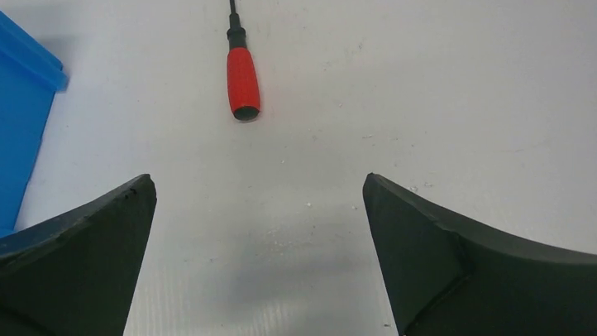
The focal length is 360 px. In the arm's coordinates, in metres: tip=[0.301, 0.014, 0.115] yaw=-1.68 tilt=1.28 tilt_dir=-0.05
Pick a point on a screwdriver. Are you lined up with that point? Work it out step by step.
Screwdriver: at (244, 95)
Where the gripper would land, going straight down: (289, 223)
Offset right in the picture ≈ -0.028 m
Offset up in the picture ≈ 0.088 m
Picture right, in the arm's axes = (cos(yaw), sin(yaw)) = (cos(-1.68), sin(-1.68)) = (-0.109, -0.994)
Picture up, in the arm's axes = (-sin(yaw), cos(yaw)) = (0.994, -0.109)
Move = offset right * picture right + offset up * picture up = -0.028 * (-0.109, -0.994) + 0.088 * (0.994, -0.109) = (0.091, 0.018) m
Goal = tip + move = (0.301, 0.014) + (0.091, 0.018) = (0.392, 0.032) m
Distance to move = sqrt(0.091^2 + 0.018^2) = 0.093 m
Lined up (within 0.02 m)? 0.093 >= 0.02, so no
